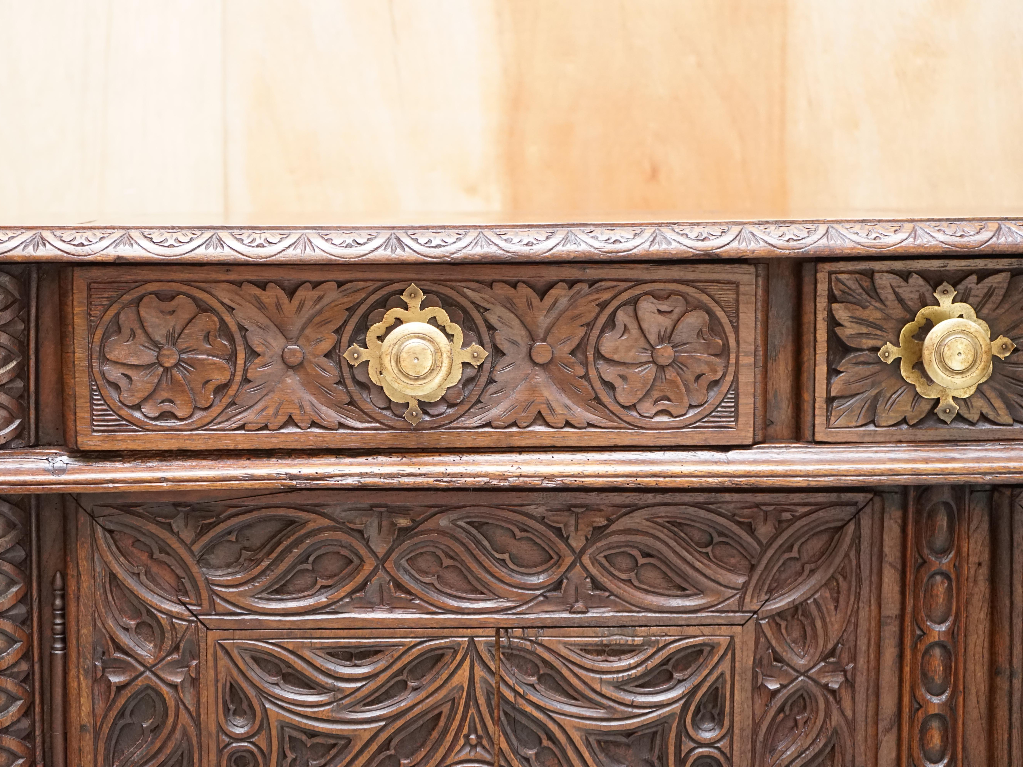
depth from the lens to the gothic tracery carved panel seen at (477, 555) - 32 in
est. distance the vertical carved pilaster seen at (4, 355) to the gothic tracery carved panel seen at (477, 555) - 14 in
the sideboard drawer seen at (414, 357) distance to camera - 29 in
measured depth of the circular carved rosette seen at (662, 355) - 30 in
